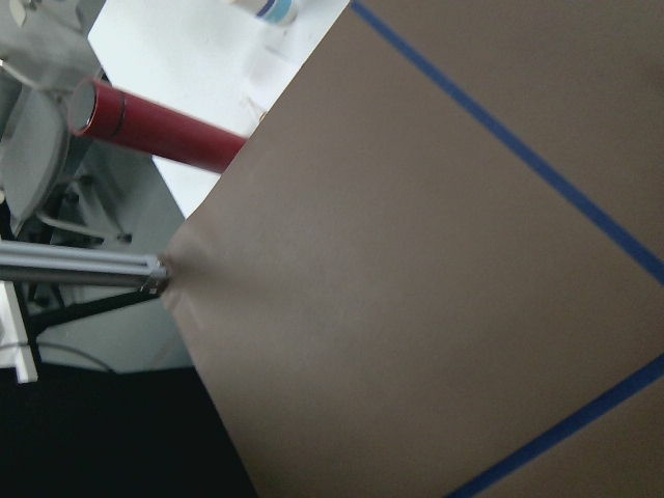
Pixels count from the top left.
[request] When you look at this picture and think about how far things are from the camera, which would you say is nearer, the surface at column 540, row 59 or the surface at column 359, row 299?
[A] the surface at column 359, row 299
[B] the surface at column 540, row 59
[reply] B
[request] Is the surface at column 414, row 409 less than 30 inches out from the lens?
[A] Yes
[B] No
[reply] A
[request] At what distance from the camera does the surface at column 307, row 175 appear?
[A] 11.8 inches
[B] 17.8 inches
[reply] B
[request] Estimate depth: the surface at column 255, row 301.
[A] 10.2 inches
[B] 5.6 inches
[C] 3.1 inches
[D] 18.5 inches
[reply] D
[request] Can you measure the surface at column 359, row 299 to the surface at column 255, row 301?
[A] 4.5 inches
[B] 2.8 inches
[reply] A
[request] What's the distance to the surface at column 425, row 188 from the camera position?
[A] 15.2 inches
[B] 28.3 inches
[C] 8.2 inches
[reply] A
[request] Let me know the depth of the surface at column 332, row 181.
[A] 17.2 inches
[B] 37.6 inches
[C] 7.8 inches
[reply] A
